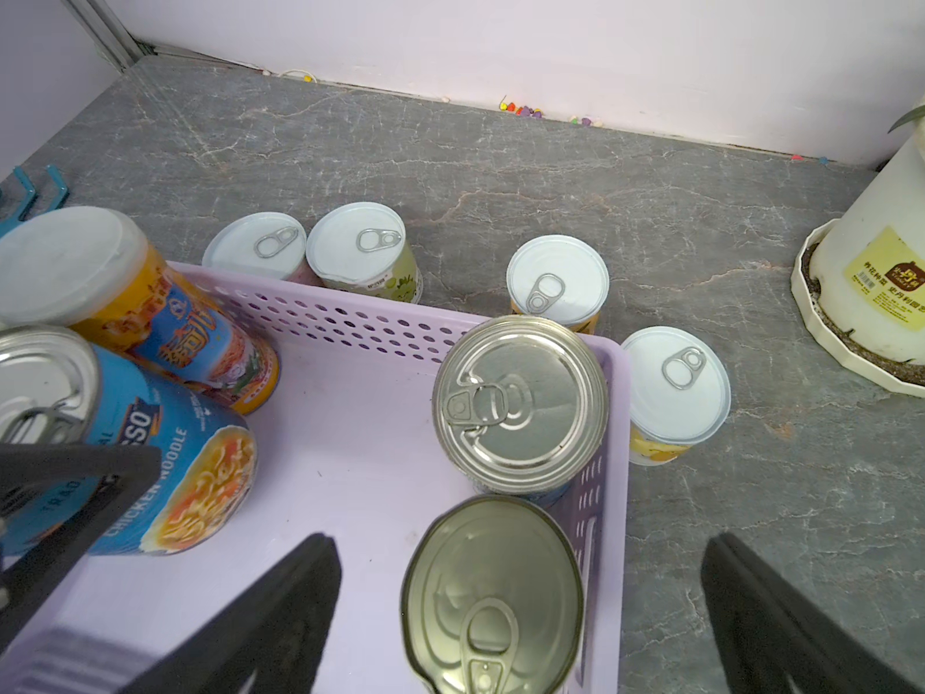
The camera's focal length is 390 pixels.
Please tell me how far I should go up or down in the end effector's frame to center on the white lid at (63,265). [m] up: 0.034 m
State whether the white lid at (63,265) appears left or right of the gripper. left
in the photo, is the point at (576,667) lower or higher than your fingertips lower
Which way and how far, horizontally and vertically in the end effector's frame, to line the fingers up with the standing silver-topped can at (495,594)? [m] left: 0.009 m / down: 0.067 m
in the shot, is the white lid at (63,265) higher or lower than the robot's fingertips higher
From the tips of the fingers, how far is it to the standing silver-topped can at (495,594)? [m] 0.075 m
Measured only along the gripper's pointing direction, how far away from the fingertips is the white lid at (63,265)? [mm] 112 mm
